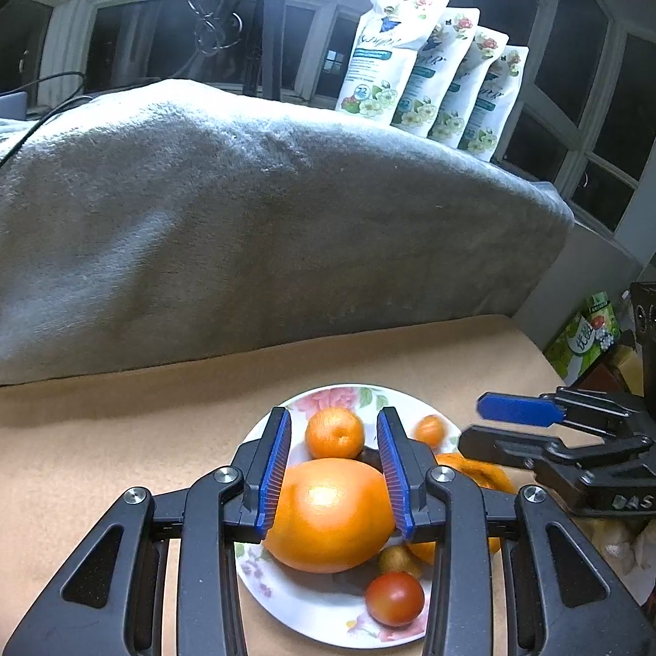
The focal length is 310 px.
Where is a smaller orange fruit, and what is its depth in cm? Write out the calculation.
Position in the image: (335, 434)
Edge pixels: (305, 432), (364, 433)
Size in pixels = sqrt((364 - 305)^2 + (433 - 432)^2) = 59 px
True size: about 3.6 cm
Depth = focal length * true size / size in pixels = 310 * 3.6 / 59 = 18.9 cm
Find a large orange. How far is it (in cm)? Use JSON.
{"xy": [333, 523], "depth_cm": 12.1}
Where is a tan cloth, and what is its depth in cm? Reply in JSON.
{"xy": [94, 434], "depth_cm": 16.4}
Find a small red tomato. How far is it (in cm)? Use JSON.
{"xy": [394, 596], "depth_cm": 11.4}
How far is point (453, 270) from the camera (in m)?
0.28
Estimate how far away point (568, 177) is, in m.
1.25
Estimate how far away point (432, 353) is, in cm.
30.1
